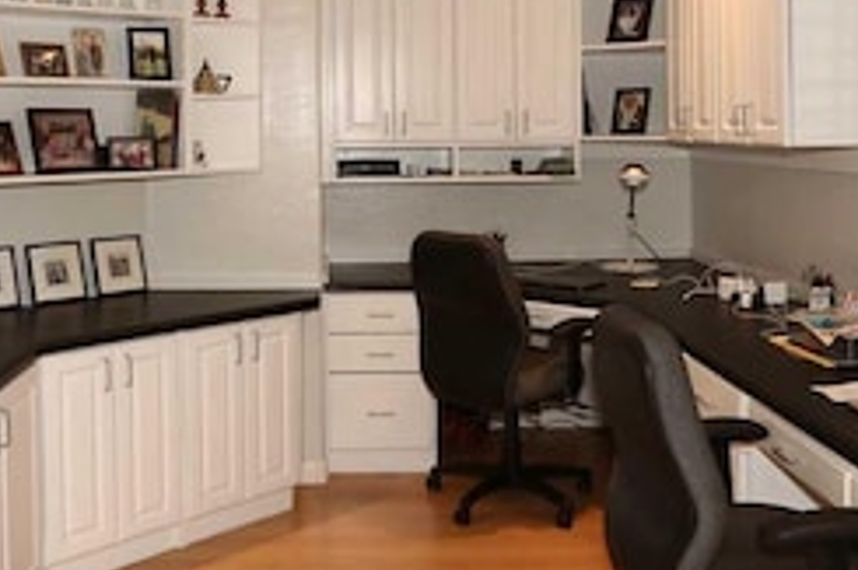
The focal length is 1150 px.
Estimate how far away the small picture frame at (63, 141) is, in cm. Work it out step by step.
Edge pixels: (29, 141), (98, 141)
Real span ≈ 25.7 cm
Apparent span = 98 - 29 = 69 px
Depth = focal length · real span / apparent span = 1150 · 25.7 / 69 = 428.3 cm
